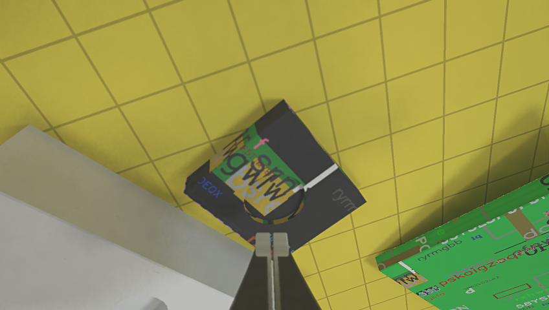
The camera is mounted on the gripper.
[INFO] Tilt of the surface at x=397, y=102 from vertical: 90 deg
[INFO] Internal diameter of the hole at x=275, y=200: 2.8 cm
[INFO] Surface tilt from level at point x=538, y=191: 90 deg
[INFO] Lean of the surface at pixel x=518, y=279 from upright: 77 deg
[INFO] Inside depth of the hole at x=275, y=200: 0.3 cm
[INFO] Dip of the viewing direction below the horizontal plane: 59 deg
